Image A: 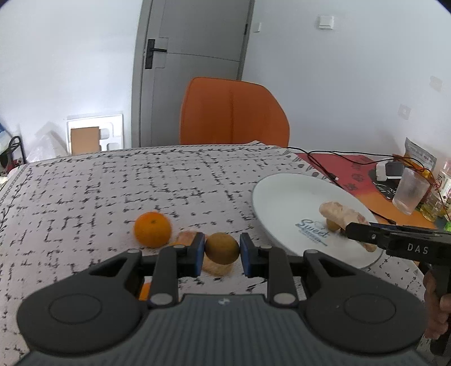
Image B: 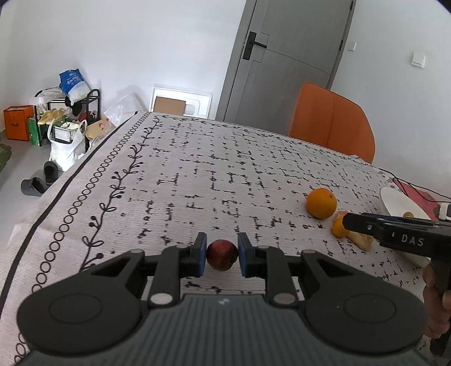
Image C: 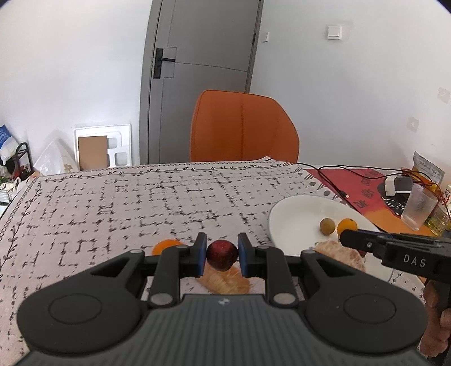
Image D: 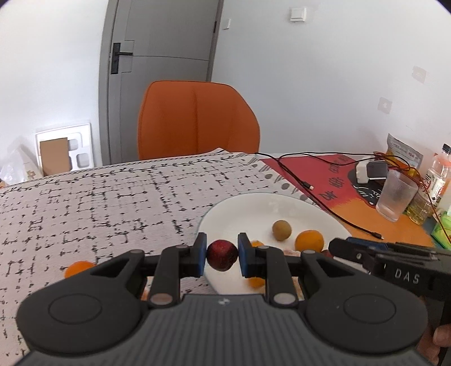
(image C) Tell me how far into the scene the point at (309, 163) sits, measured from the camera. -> Close to 1.150 m.
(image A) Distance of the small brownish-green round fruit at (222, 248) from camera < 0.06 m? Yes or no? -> No.
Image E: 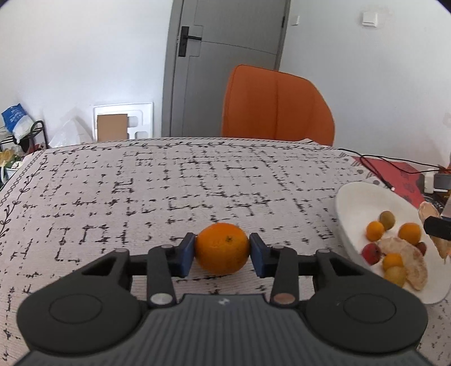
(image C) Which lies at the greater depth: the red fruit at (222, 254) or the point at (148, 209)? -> The more distant is the point at (148, 209).
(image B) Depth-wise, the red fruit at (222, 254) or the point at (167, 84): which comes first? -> The red fruit at (222, 254), by the look of it.
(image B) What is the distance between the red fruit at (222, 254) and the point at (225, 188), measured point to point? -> My estimate is 0.133 m.
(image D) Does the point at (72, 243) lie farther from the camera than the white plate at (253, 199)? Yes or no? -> No.
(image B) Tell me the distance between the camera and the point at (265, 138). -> The camera is 0.433 m from the point at (265, 138).
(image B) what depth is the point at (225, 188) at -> Maybe 0.253 m.
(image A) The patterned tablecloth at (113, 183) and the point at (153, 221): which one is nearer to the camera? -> The point at (153, 221) is closer to the camera.
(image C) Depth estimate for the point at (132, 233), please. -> 0.257 m or so.
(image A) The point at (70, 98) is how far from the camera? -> It's about 1.139 m away.
